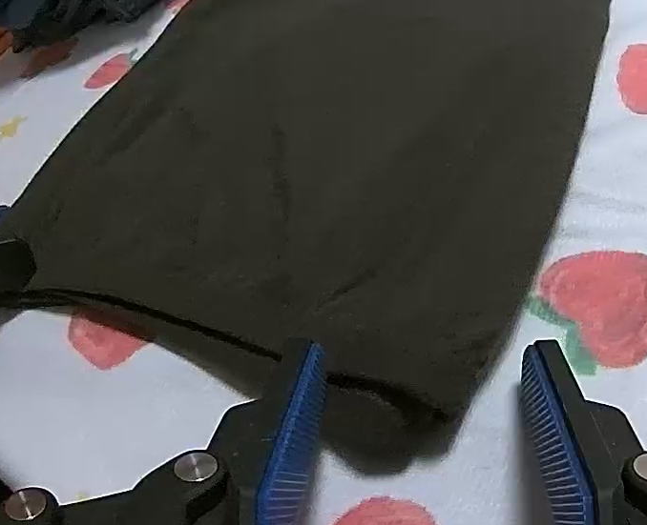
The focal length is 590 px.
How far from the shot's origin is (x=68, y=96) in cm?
29.9

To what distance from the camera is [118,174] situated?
0.706 feet

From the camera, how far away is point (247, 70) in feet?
0.760

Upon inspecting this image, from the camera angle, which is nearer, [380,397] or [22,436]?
[380,397]

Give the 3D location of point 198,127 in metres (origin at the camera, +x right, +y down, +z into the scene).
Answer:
(-0.047, -0.049, 0.217)

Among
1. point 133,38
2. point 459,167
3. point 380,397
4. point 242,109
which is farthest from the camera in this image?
point 133,38

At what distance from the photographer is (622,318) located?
4.93 inches

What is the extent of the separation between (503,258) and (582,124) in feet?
0.180

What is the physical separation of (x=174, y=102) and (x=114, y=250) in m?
0.075

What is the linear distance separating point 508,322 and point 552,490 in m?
0.050

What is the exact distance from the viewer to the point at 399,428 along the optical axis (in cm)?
12.8

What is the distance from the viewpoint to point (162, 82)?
24.9cm

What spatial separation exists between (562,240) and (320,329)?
6.4 centimetres

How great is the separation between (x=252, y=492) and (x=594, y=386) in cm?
7.8

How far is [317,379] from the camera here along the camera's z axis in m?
0.116

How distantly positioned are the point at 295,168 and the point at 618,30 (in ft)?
0.419

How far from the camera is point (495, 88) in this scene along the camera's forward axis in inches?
7.18

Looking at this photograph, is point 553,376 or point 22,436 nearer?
point 553,376

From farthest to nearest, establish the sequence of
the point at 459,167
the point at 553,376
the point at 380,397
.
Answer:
the point at 459,167
the point at 380,397
the point at 553,376

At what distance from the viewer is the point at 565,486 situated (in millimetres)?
83

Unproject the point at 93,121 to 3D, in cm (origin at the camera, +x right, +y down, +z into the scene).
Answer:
(-10.1, -5.9, 24.6)

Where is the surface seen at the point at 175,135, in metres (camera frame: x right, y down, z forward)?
(-0.056, -0.046, 0.218)

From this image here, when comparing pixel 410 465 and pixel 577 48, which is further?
pixel 577 48
